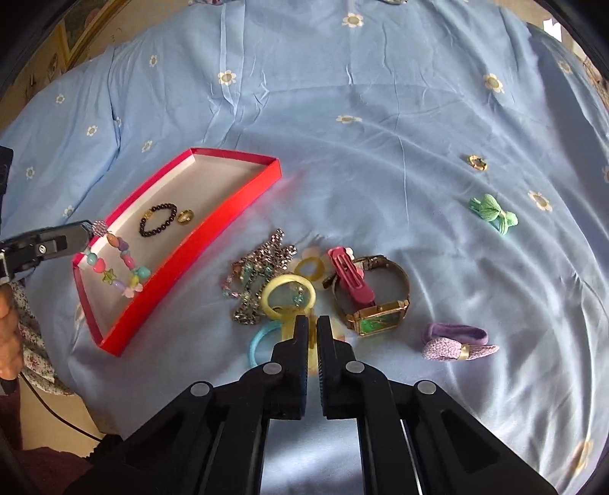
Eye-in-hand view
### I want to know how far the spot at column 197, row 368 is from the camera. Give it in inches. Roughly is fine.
6 in.

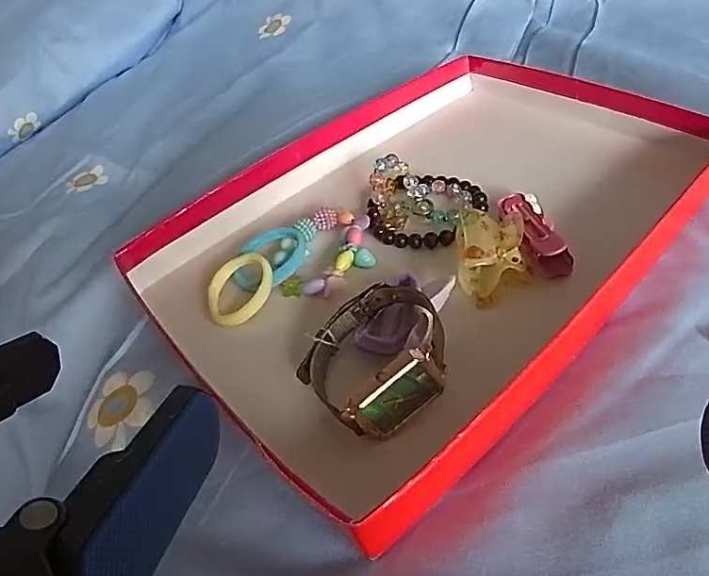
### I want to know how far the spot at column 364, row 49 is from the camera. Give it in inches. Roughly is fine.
22 in.

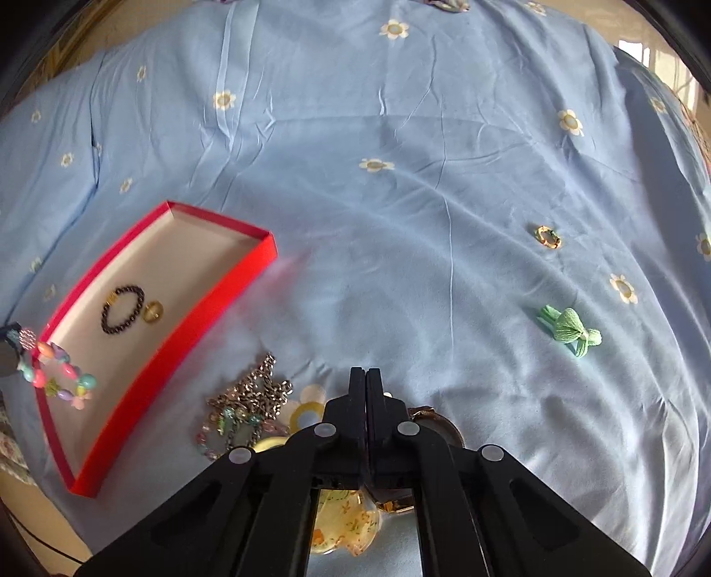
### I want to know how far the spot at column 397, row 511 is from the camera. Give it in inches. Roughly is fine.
4 in.

